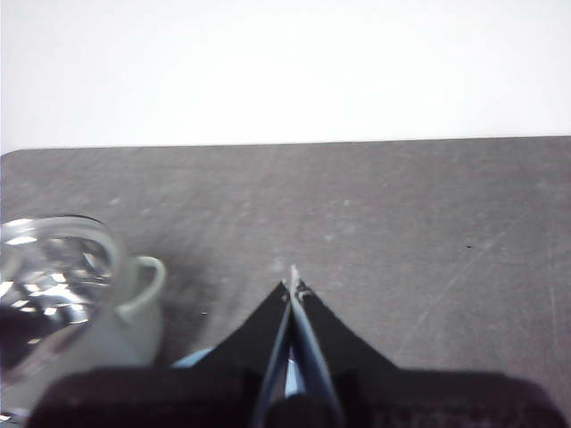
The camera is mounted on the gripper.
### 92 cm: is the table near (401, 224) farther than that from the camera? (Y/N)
N

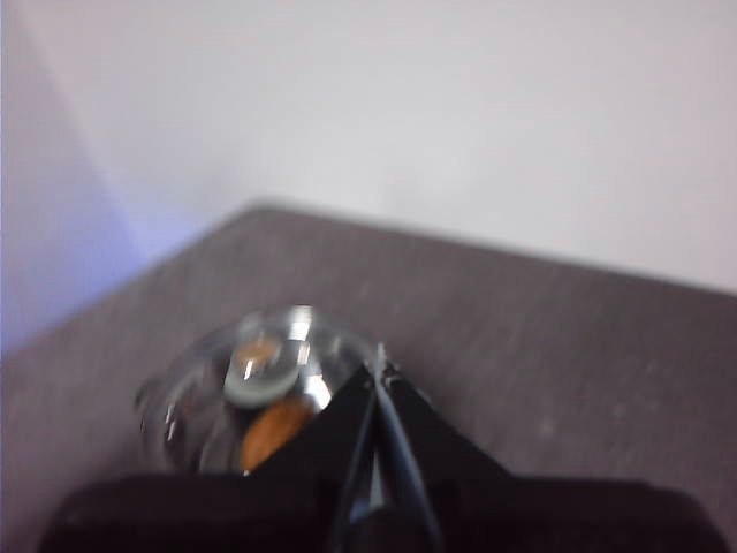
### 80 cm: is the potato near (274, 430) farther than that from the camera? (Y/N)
N

